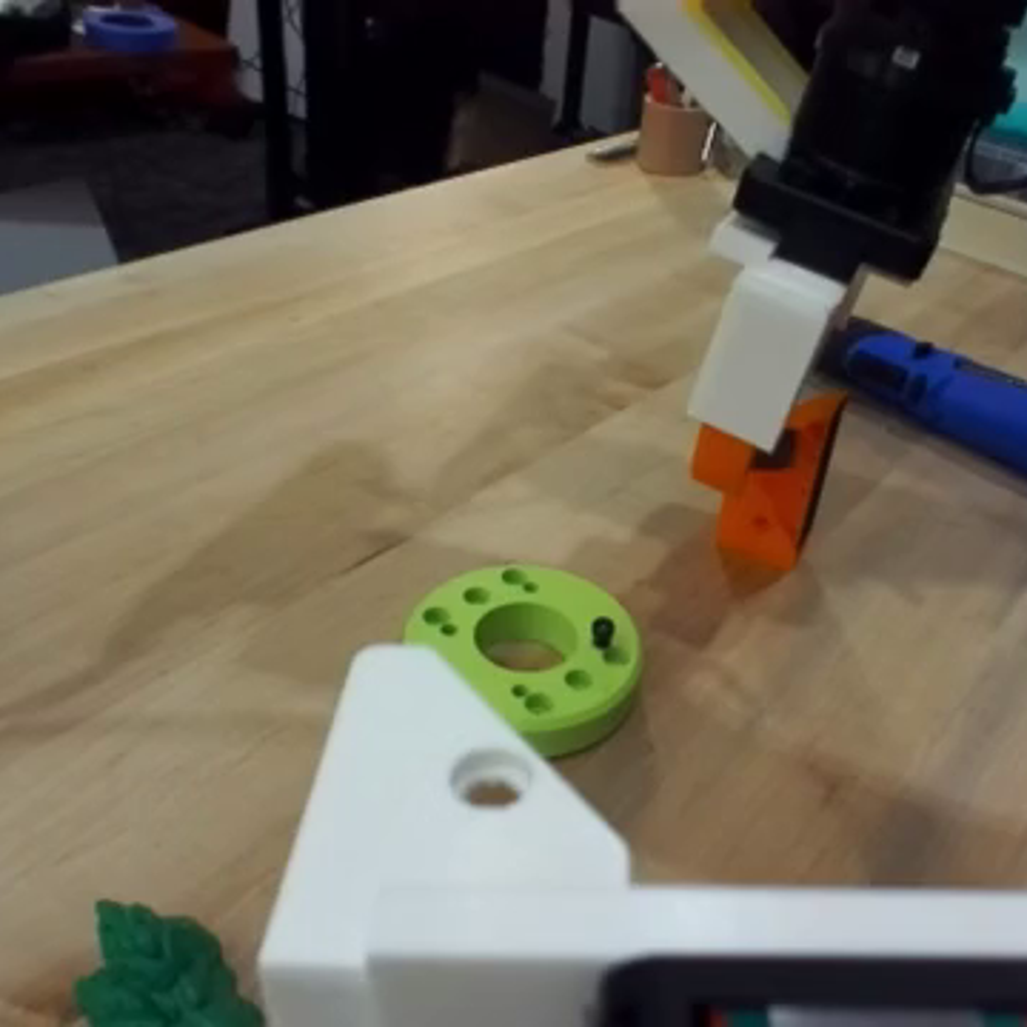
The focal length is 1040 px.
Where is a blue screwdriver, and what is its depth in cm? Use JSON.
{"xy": [977, 403], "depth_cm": 56.5}
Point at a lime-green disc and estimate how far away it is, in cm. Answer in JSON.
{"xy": [520, 611], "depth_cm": 39.7}
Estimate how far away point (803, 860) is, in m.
0.344
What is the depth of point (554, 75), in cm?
262.6
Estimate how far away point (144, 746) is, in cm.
34.4
